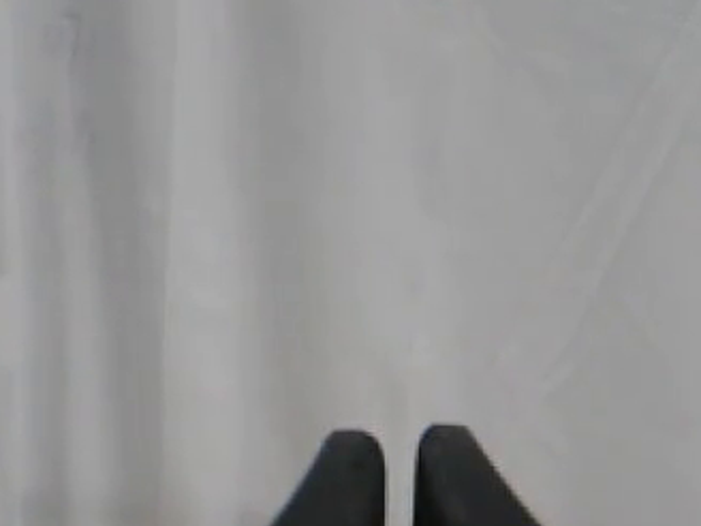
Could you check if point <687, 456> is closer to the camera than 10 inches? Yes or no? no
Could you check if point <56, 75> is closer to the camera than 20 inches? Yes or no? no
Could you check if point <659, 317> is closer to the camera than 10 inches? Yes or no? no
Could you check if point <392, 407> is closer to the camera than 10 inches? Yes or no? no
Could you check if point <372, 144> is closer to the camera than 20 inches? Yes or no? no
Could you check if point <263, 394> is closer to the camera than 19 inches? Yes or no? no
